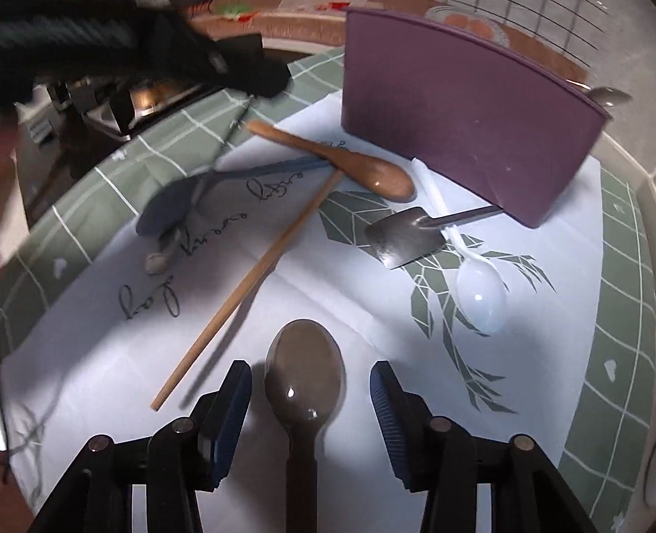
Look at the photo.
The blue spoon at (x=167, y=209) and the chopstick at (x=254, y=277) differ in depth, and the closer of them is the chopstick.
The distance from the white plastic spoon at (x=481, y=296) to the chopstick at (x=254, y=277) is 12.5 centimeters.
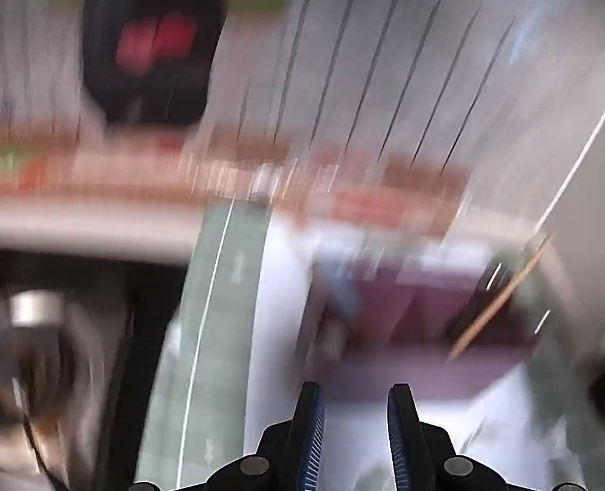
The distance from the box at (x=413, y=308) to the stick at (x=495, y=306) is 7.5 centimeters.
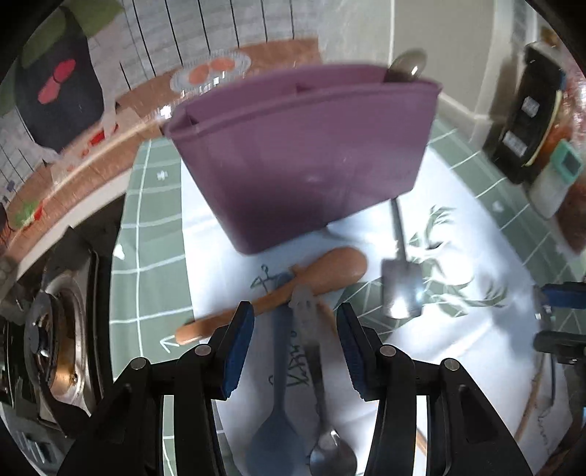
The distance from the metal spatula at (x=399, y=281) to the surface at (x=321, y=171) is 9.6 centimeters.
